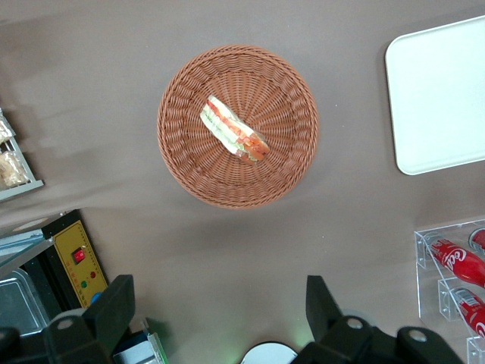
How far past the fingertips, in the pointing direction, is the basket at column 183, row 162?
a: 87 mm
b: 247 mm
c: 417 mm
d: 146 mm
c
What two moves in the plane normal to the approach direction would put the TCP in line with the basket?
a: left: 105 mm / up: 29 mm
b: right: 105 mm / down: 29 mm
c: right: 105 mm / up: 29 mm
d: left: 105 mm / down: 29 mm
a
